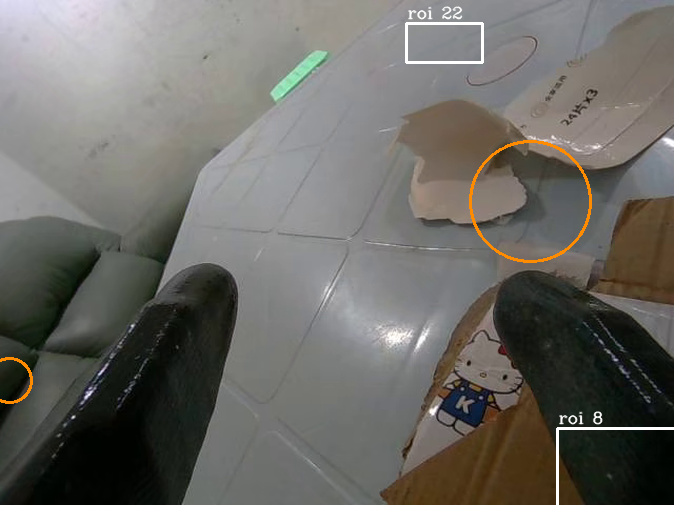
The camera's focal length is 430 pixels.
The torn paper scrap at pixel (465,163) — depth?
approximately 21.3 centimeters

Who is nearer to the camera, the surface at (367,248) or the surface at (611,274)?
the surface at (611,274)

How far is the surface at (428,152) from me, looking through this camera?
approximately 22.6 centimeters

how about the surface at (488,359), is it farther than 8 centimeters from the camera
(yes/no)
yes

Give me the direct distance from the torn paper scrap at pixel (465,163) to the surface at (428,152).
approximately 2.2 centimeters

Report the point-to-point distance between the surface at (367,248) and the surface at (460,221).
approximately 6.1 centimeters

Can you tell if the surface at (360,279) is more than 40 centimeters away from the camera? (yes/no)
no

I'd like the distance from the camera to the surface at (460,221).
approximately 20.1 centimeters

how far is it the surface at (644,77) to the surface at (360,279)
approximately 15.8 centimeters

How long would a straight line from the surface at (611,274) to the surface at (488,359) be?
approximately 4.7 centimeters

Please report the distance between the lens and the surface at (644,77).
approximately 18.4 centimeters

